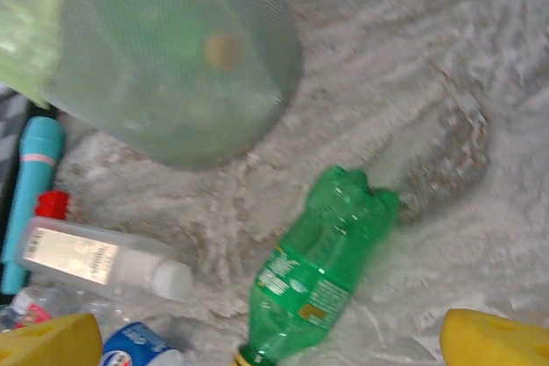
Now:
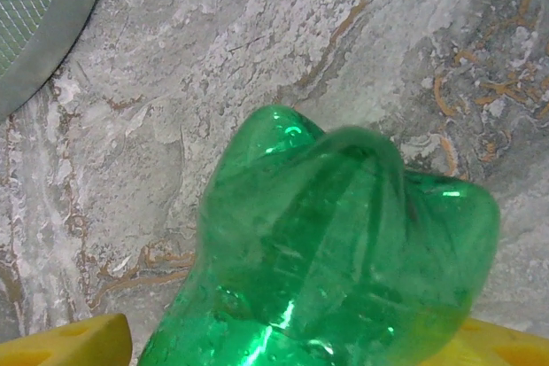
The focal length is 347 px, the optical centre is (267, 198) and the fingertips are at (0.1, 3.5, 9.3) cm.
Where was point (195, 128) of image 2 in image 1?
[309, 180]
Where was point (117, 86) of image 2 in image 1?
[276, 159]
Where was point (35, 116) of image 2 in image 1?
[234, 167]
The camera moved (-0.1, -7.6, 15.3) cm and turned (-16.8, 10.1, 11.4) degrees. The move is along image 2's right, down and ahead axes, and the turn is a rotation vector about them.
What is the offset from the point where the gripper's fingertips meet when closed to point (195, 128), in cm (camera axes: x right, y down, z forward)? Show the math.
Same point in image 1: (309, 180)
Lens distortion: small
Corrected for the turn = (309, 180) rotated by (16.8, -10.1, -11.4) degrees = (233, 72)
Shift in y = 72 - 128 = -56 px
Pixels from centre = 72 - 198 = -126 px
Depth = (focal length · move down - pixels from centre · move ahead) / shift = (347 · (-7.6) - (-126) · 15.3) / (-56) = (-2637.2 - (-1927.8)) / (-56) = -709.4 / (-56) = 12.7 cm
Right of the camera = (x - centre x) · depth / focal length = (195 - 267) · 12.7 / 347 = -2.6 cm
Down from the camera = (y - centre y) · depth / focal length = (128 - 198) · 12.7 / 347 = -2.6 cm
From the fingertips = (right, down, depth) - fingertips = (-2.6, -2.6, 12.7) - (0.1, 3.5, 9.3) = (-2.7, -6.1, 3.4) cm
If I closed now, would that point be between the fingertips? no
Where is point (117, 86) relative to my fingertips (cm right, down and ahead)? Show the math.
Same point in image 1: (276, 159)
Lens distortion: small
Corrected for the turn = (276, 159) rotated by (16.8, -10.1, -11.4) degrees = (193, 54)
Shift in x = 193 - 117 = 76 px
Pixels from centre = 193 - 267 = -74 px
Depth = (focal length · move right - pixels from centre · move ahead) / shift = (347 · (-0.1) - (-74) · 15.3) / 76 = (-34.7 - (-1132.2)) / 76 = 1097.5 / 76 = 14.4 cm
Right of the camera = (x - centre x) · depth / focal length = (117 - 267) · 14.4 / 347 = -6.2 cm
Down from the camera = (y - centre y) · depth / focal length = (86 - 198) · 14.4 / 347 = -4.6 cm
From the fingertips = (right, down, depth) - fingertips = (-6.2, -4.6, 14.4) - (0.1, 3.5, 9.3) = (-6.3, -8.1, 5.1) cm
If I closed now, would that point be between the fingertips? no
